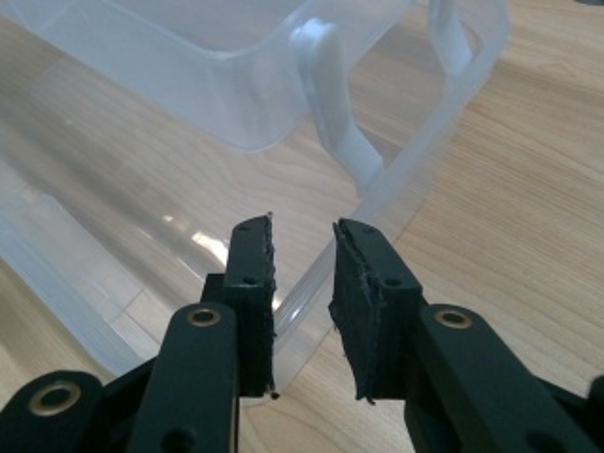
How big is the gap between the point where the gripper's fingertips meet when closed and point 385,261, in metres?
0.032

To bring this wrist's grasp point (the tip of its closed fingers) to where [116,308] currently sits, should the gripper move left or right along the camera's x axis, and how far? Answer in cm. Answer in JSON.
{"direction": "left", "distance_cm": 9.9}

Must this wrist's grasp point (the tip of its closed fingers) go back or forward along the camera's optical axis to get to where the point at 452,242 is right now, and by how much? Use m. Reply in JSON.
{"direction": "forward", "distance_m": 0.110}

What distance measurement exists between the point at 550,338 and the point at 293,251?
127mm

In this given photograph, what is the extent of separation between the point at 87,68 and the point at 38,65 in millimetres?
49

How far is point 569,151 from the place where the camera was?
0.816 ft

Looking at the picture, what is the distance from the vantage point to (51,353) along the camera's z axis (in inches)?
7.94

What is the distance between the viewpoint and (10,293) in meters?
0.219

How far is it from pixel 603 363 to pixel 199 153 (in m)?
0.237

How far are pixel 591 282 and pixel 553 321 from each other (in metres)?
0.030

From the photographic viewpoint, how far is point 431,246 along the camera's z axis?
0.223 m

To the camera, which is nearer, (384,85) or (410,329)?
(410,329)

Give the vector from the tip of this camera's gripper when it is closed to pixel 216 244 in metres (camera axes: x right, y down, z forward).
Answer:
(-0.048, 0.004, 0.117)

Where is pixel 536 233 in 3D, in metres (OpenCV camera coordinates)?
(0.122, 0.003, 0.224)

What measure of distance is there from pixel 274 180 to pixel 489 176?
0.123 metres

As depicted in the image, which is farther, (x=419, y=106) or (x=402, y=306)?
(x=419, y=106)

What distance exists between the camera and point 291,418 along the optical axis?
7.20 inches

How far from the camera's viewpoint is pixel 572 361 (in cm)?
19.1

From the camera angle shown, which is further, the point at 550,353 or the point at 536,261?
the point at 536,261

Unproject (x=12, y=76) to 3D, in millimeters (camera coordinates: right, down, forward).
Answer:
(-240, -125, 318)

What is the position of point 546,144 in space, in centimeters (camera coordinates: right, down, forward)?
(14.2, -4.8, 25.2)

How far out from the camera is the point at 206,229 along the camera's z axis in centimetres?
23.5

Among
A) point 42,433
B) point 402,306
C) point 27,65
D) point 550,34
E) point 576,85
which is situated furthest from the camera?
point 27,65

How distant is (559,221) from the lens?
0.226 metres

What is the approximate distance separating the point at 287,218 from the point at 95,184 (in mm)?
130

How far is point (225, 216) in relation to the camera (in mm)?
239

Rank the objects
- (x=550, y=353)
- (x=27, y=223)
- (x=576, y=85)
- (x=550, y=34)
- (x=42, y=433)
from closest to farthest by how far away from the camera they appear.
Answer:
(x=42, y=433) → (x=550, y=353) → (x=27, y=223) → (x=576, y=85) → (x=550, y=34)
